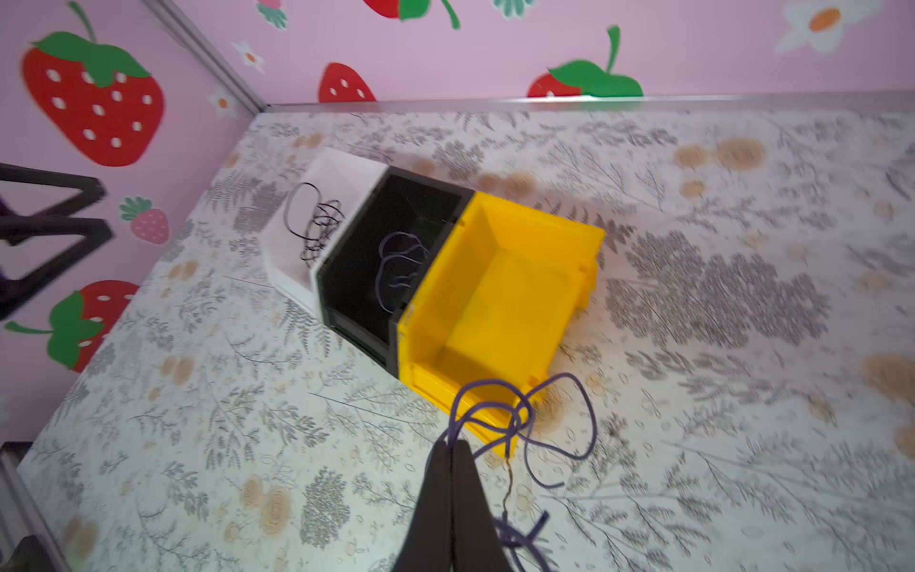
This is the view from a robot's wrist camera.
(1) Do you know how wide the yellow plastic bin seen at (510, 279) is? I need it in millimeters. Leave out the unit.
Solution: 123
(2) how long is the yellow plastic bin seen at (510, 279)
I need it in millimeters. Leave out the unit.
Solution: 182
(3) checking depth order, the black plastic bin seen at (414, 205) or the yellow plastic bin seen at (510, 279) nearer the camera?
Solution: yellow plastic bin
